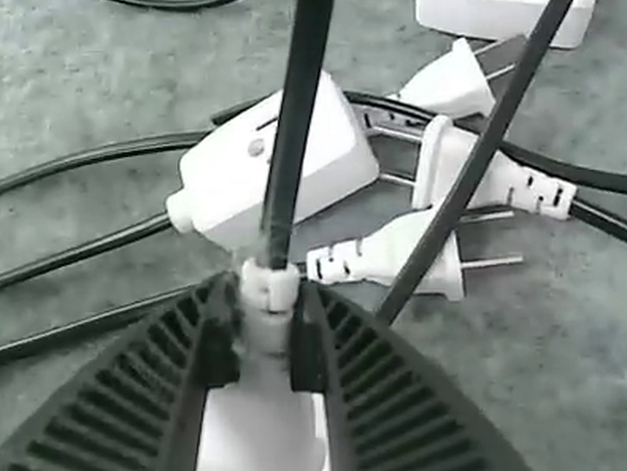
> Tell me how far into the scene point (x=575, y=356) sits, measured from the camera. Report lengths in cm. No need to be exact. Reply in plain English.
Roughly 16 cm from the viewpoint.
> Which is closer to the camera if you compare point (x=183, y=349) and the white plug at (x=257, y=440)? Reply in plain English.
Going with point (x=183, y=349).
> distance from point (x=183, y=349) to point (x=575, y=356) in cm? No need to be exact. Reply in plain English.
approx 9 cm
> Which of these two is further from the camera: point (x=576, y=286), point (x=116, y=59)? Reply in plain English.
Point (x=116, y=59), by depth.
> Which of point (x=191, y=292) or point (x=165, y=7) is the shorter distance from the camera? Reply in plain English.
Point (x=191, y=292), it seems.
